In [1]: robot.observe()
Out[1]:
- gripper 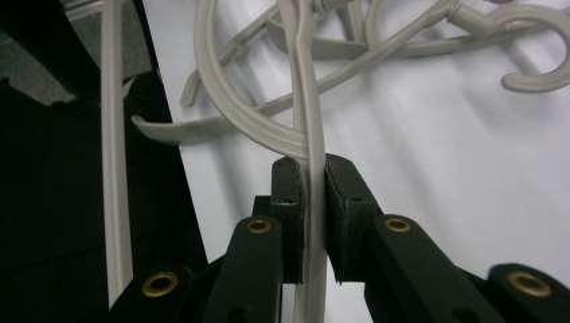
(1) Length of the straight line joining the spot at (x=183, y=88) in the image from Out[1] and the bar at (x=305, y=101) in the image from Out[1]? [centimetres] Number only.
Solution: 15.2
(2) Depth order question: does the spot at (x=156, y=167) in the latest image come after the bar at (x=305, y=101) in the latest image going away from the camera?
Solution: Yes
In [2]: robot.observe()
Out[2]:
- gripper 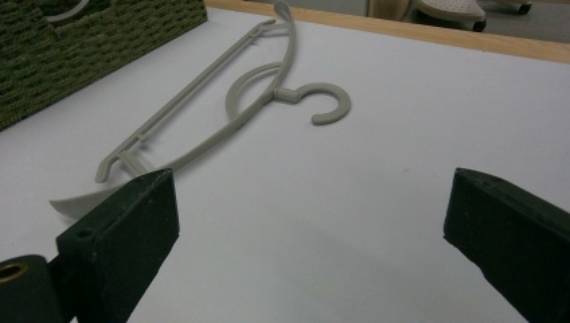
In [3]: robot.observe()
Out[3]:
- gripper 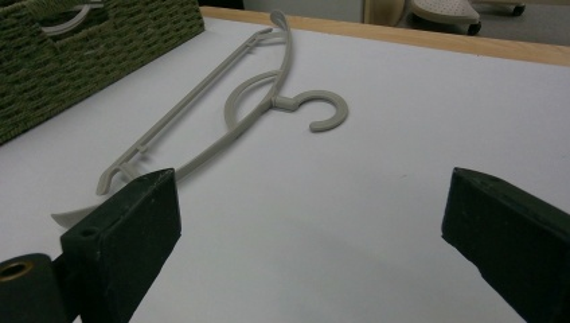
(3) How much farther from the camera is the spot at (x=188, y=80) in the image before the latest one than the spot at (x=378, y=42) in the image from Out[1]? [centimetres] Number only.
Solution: 17.8
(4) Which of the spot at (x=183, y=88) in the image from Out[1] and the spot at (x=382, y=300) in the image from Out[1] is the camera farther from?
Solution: spot at (x=183, y=88) in the image from Out[1]
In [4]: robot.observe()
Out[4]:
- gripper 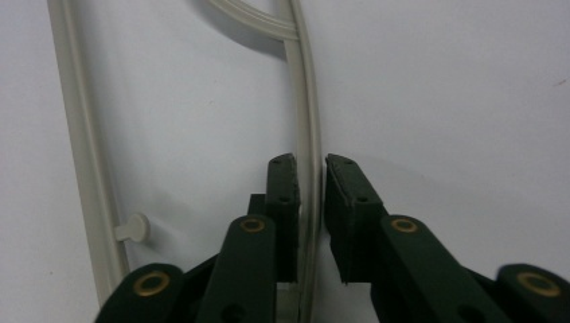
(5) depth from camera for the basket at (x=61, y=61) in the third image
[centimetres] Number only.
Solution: 36.3
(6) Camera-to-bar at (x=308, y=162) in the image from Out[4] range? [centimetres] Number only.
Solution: 9.2
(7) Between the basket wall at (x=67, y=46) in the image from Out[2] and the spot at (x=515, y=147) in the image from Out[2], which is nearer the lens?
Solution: spot at (x=515, y=147) in the image from Out[2]
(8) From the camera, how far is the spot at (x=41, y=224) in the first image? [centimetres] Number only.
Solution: 20.4
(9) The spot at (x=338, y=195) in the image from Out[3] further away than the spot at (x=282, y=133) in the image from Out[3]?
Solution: No
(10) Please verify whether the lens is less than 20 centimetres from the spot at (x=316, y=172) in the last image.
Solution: Yes
